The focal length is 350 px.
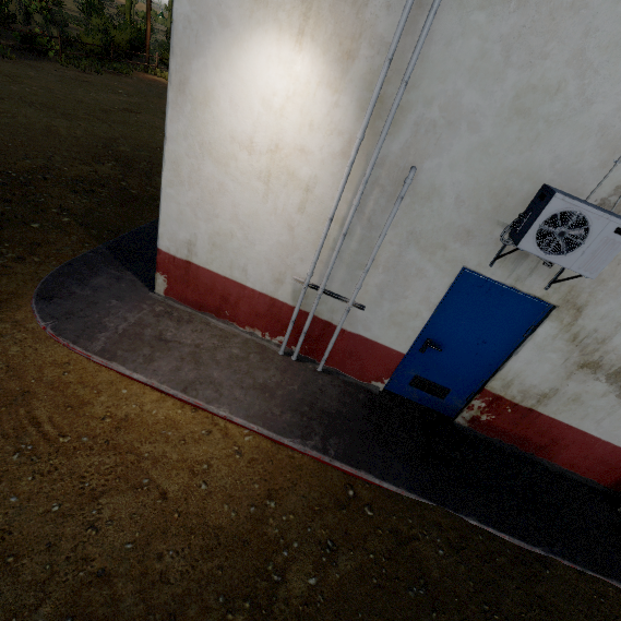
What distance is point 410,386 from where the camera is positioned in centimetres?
497

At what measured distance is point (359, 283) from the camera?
4124 mm

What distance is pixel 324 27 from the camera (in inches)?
121

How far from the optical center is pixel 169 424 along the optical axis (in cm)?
382

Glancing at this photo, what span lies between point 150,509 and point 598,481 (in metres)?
5.89

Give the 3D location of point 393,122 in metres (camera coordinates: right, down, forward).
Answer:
(0.80, -1.79, 3.30)

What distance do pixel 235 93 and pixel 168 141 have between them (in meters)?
0.99

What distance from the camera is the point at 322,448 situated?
4.05 meters

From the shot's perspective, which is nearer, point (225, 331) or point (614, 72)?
point (614, 72)

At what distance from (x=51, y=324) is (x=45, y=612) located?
2.92m

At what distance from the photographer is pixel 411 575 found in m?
3.30

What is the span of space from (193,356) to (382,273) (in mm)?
2596

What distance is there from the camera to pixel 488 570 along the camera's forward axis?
11.6ft

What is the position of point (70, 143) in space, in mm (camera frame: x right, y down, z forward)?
(-5582, -3898, 8402)

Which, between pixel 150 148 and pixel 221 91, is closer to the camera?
pixel 221 91

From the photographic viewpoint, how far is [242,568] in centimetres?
297

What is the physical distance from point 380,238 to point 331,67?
1663mm

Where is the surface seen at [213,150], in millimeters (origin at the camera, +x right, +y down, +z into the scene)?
(-1062, -1770, 3906)

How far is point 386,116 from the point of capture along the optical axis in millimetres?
3288

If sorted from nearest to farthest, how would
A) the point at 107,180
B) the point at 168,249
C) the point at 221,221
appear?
the point at 221,221
the point at 168,249
the point at 107,180

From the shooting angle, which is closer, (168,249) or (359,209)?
(359,209)

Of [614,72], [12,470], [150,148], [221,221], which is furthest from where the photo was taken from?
[150,148]

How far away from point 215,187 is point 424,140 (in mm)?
2345
